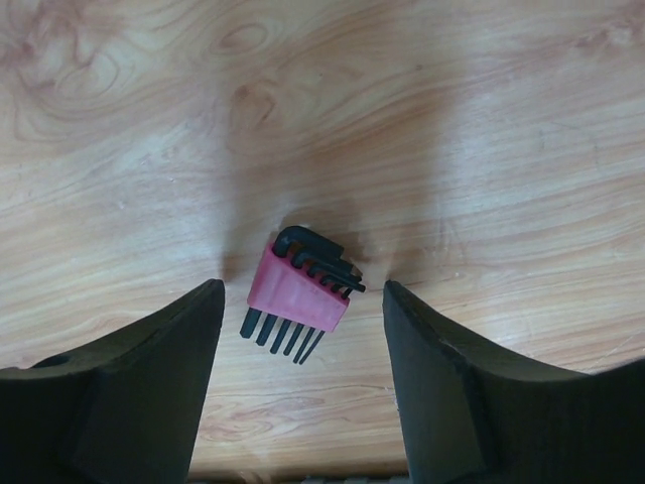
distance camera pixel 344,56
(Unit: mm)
106 millimeters.
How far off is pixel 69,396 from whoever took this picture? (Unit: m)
0.058 meters.
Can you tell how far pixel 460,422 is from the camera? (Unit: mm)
71 millimeters.
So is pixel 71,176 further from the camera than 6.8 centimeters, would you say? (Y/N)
Y.
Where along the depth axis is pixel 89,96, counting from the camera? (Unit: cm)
11.8 centimeters.
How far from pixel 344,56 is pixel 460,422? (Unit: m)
0.092 meters.
